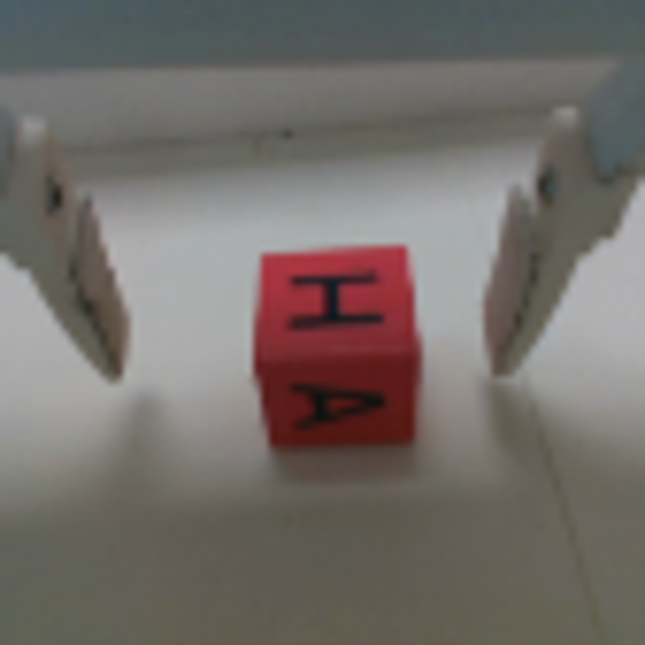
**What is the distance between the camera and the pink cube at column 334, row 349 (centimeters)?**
16

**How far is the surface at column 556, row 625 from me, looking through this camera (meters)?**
0.16

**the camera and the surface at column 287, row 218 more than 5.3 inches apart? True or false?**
True

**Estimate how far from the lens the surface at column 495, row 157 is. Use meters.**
0.25

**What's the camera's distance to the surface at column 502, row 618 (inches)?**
6

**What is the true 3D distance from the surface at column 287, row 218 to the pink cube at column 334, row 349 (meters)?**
0.09

